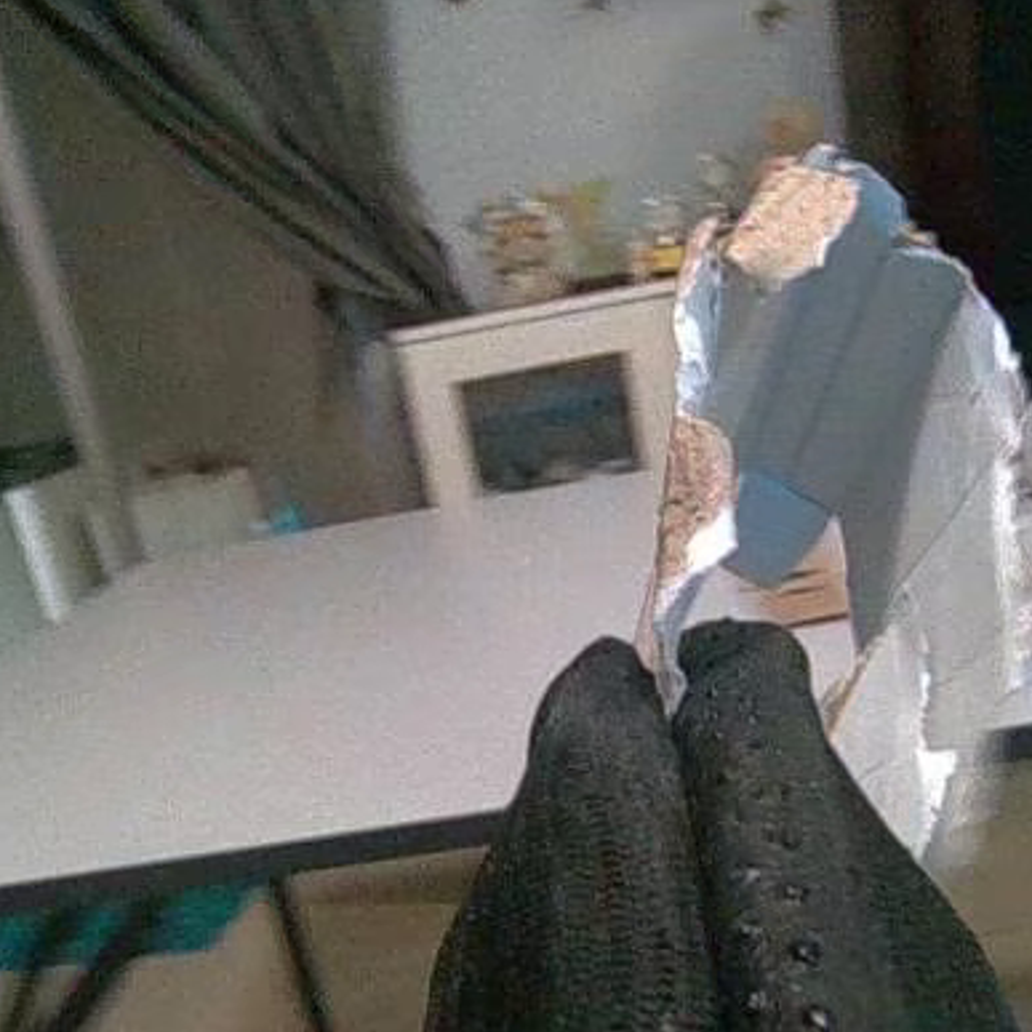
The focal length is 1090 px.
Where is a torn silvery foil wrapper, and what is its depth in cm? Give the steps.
Pixel: (849, 382)
Endpoints: (667, 483), (1015, 520)
Span in pixels = √((1015 - 667)² + (520 - 483)²) = 350 px
Actual span ≈ 4.0 cm
Depth = focal length × actual span / span in pixels = 1090 × 4.0 / 350 = 12.5 cm
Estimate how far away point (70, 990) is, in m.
0.81
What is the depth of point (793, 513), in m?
0.15
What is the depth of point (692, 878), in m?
0.07
